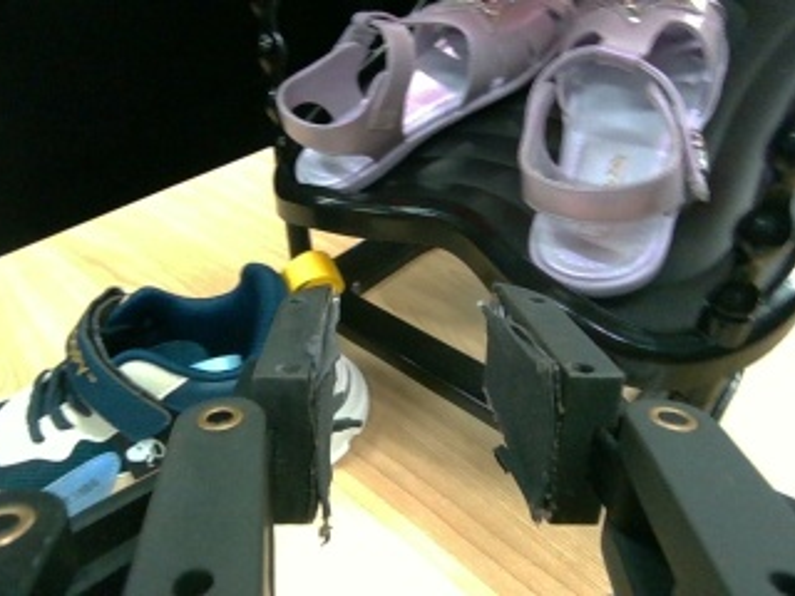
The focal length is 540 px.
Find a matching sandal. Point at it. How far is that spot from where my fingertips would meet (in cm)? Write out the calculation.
Where the fingertips would meet: pixel (408, 338), depth: about 11.2 cm
Matching sandal: pixel (637, 70), depth: about 20.0 cm
Forward = object depth - fingertip depth = 20.0 - 11.2 = 8.8 cm
Right of the fingertips: about 9.2 cm
Down from the fingertips: about -9.3 cm
Distance = sqrt(forward^2 + right^2 + down^2) = sqrt(8.8^2 + 9.2^2 + (-9.3)^2) = 15.8 cm
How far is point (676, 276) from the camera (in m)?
0.213
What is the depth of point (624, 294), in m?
0.215
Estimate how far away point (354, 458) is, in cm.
28.8
